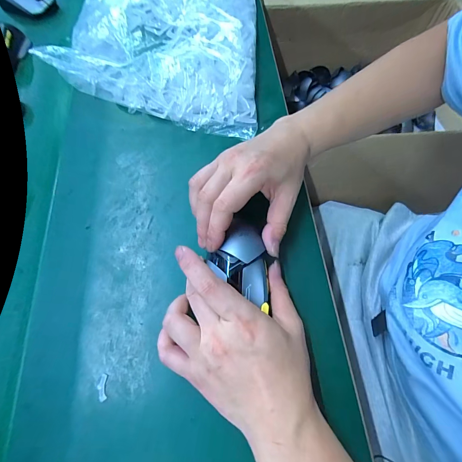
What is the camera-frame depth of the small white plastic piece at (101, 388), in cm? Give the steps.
Edges: (102, 373), (101, 403)
Real span parallel to the image plane ≈ 2.6 cm
Span in pixels = √((102 - 101)² + (403 - 373)²) = 30 px
Focal length ≈ 280 px
Depth = focal length × real span / span in pixels = 280 × 2.6 / 30 = 24.3 cm
